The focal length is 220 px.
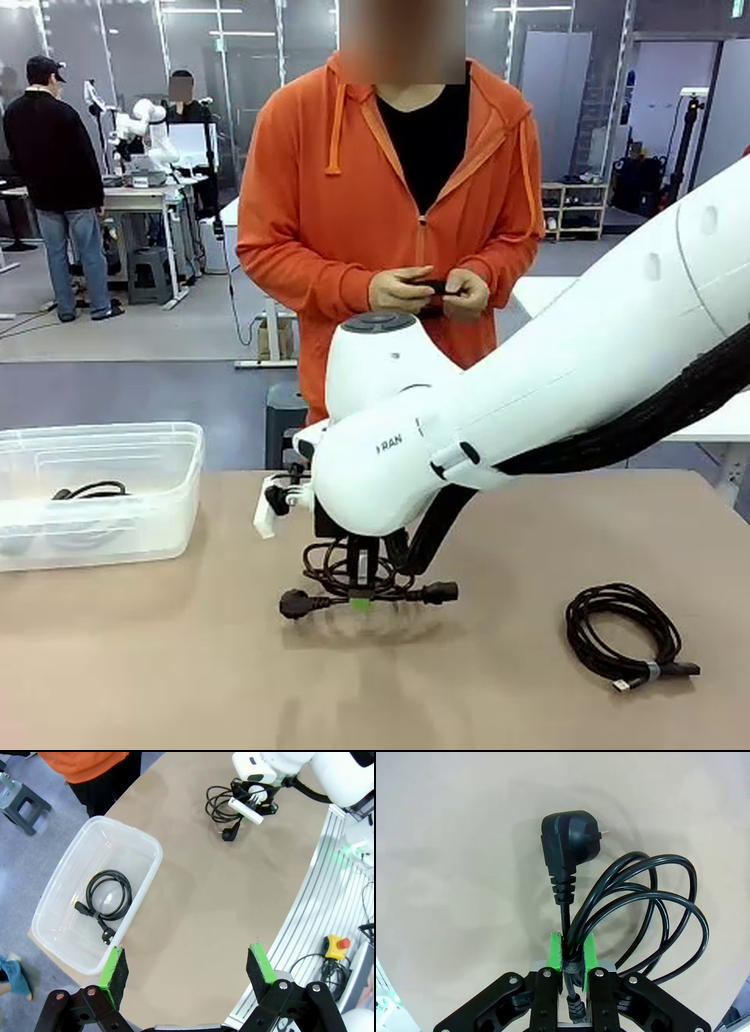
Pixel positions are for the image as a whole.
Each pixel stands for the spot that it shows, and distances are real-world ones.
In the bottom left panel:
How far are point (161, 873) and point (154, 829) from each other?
133 mm

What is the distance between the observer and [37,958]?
1343mm

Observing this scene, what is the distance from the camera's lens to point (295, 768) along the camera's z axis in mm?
326

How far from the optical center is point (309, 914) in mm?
697

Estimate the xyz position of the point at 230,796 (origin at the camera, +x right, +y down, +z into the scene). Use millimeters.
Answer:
(135, -296, 620)

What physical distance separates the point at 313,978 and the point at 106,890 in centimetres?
74.7

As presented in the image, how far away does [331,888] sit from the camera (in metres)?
0.719

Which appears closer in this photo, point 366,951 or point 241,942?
point 241,942

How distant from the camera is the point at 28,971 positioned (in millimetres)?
1318

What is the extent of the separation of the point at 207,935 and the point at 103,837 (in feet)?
1.208

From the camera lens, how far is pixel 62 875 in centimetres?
45.7

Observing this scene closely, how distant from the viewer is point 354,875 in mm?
737

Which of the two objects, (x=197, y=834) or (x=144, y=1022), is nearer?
(x=144, y=1022)

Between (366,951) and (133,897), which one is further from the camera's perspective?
(366,951)

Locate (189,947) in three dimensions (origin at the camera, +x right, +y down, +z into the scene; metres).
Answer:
(0.007, 0.136, 0.525)

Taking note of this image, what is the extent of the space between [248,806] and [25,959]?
1837mm

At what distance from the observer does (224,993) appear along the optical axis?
1.645 ft
